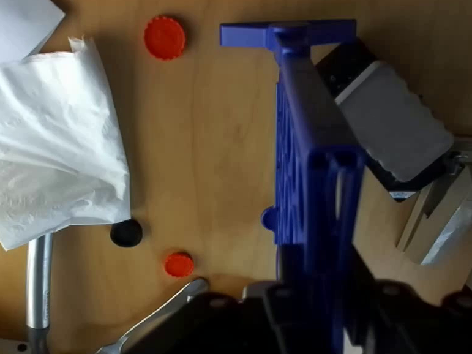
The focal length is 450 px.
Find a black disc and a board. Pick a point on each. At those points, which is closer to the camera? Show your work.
Black disc: at (127, 233), depth ≈ 44.1 cm
Board: at (316, 118), depth ≈ 14.5 cm
Compare the depths: 14.5 < 44.1
Answer: board
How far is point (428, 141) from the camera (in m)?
0.369
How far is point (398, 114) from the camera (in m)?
0.353
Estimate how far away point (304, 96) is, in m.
0.163
